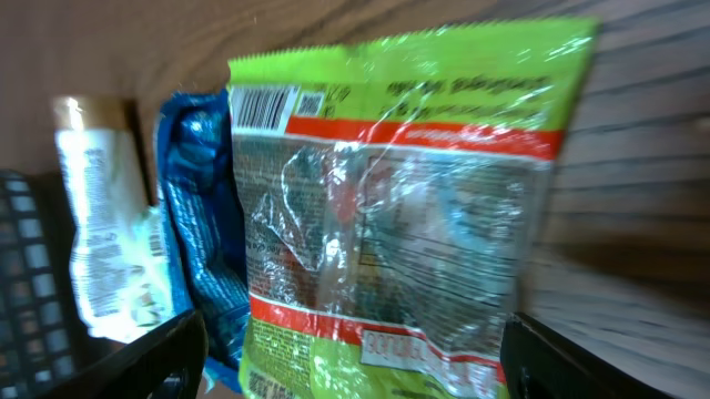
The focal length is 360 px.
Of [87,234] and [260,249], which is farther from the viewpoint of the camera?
[87,234]

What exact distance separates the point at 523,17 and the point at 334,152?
2.95 inches

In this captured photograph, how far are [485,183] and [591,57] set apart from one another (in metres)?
0.044

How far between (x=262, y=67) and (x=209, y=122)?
0.182 ft

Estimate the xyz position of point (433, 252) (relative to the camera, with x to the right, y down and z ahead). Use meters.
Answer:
(0.028, 0.019, 0.124)

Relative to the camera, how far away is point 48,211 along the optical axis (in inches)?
16.49

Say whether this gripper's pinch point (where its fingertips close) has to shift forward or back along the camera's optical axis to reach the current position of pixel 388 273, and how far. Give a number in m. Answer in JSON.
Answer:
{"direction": "forward", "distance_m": 0.038}

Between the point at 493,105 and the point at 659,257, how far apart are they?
0.060 meters

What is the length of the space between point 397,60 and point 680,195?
3.52 inches

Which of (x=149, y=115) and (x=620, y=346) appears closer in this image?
(x=620, y=346)

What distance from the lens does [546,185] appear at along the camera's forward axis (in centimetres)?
10.6

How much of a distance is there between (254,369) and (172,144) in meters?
0.125

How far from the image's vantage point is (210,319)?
199 millimetres

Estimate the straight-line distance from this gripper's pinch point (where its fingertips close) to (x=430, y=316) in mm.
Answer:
41

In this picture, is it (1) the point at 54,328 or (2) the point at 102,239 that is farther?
(1) the point at 54,328

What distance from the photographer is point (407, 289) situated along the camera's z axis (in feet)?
0.422

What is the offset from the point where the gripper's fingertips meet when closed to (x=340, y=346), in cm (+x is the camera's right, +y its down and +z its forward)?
(-0.4, 2.2, 4.3)

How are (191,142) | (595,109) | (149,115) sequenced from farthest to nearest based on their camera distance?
(149,115) → (191,142) → (595,109)

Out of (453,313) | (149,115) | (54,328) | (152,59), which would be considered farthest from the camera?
(54,328)

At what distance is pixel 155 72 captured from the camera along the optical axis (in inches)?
10.11

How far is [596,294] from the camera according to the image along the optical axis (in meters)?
0.107

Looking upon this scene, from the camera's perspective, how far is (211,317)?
0.199 m

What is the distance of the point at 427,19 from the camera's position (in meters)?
0.124

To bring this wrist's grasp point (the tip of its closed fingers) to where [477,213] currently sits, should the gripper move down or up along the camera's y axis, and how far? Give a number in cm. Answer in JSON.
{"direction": "up", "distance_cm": 3.0}

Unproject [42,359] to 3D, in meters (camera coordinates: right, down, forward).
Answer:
(-0.364, 0.191, 0.420)

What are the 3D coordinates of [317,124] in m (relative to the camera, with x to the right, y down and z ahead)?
(-0.013, -0.028, 0.140)

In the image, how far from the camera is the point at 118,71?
30.0 centimetres
